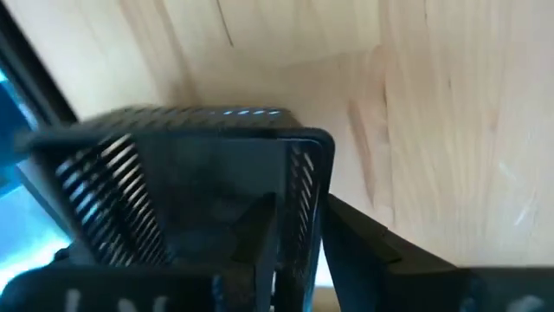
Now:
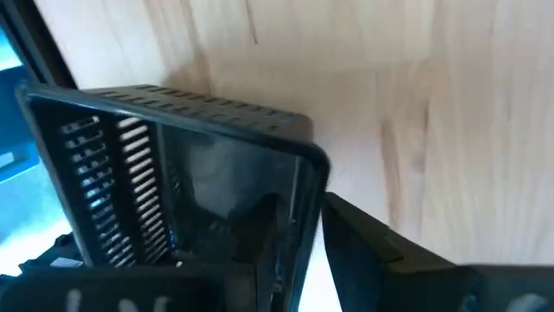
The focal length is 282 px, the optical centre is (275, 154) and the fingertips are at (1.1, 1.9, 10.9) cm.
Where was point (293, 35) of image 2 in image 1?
[263, 34]
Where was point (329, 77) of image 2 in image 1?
[298, 69]
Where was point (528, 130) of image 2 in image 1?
[467, 97]
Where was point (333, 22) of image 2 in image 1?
[297, 19]
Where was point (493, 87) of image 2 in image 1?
[435, 65]
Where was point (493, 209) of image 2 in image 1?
[449, 165]
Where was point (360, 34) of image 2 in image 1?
[321, 28]
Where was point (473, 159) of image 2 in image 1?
[428, 125]
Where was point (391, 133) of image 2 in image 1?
[357, 111]
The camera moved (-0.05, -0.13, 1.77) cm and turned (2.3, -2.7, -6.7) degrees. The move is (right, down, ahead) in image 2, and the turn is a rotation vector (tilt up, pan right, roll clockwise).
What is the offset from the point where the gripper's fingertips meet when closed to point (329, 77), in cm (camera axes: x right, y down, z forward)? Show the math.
Match in image 1: (298, 69)
Lens distortion: small
Corrected for the turn = (298, 69) rotated by (-2.3, 2.7, 6.7) degrees = (320, 85)
Shift in x = 320 - 329 = -9 px, too small to triangulate
Depth ≈ 11.5 cm
Right of the camera = (x - centre x) * depth / focal length = (329 - 275) * 11.5 / 282 = 2.2 cm
Down from the camera = (y - centre y) * depth / focal length = (77 - 154) * 11.5 / 282 = -3.1 cm
Offset = (right, down, depth) - fingertips = (2.2, -3.1, 11.5) - (1.1, 1.9, 10.9) = (1.1, -5.0, 0.6) cm
If I closed now, would that point be between the fingertips? no
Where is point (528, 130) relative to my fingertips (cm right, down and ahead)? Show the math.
Match in image 1: (467, 97)
Lens distortion: small
Corrected for the turn = (467, 97) rotated by (-2.3, 2.7, 6.7) degrees = (491, 131)
Shift in x = 491 - 528 = -37 px
Pixels from centre = 491 - 275 = 216 px
Depth = (focal length * move right - pixels from centre * move ahead) / shift = (282 * (-0.05) - 216 * 1.77) / (-37) = (-14.1 - 382.32) / (-37) = -396.42 / (-37) = 10.7 cm
Right of the camera ≈ 9.8 cm
Down from the camera ≈ -0.9 cm
Offset = (right, down, depth) - fingertips = (9.8, -0.9, 10.7) - (1.1, 1.9, 10.9) = (8.7, -2.8, -0.2) cm
If I closed now, would that point be between the fingertips? no
